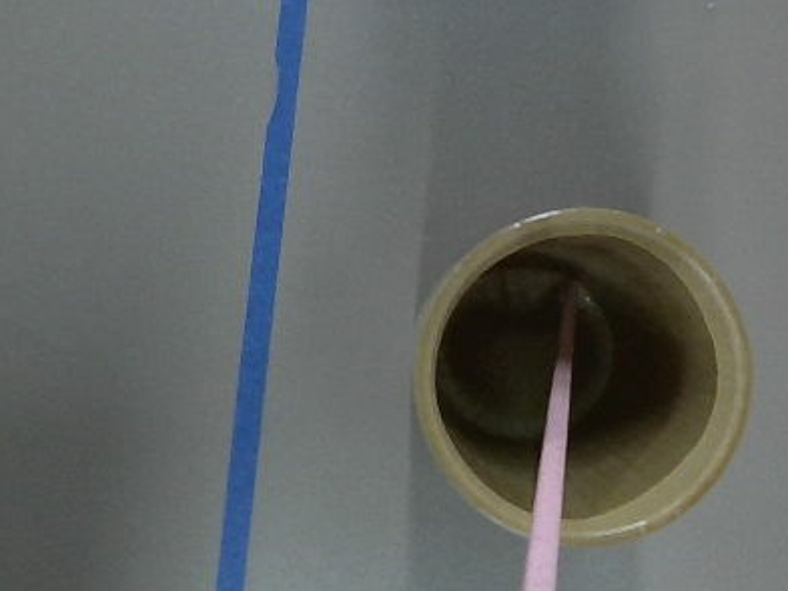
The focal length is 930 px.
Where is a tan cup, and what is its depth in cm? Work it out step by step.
Location: (698, 373)
Opposite edges: (416, 376), (750, 376)
Apparent size = 750 - 416 = 334 px
True size: about 8.0 cm
Distance from the camera = focal length * true size / apparent size = 930 * 8.0 / 334 = 22.3 cm
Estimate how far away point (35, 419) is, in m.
0.336
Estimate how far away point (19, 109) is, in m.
0.345
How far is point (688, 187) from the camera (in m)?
0.358
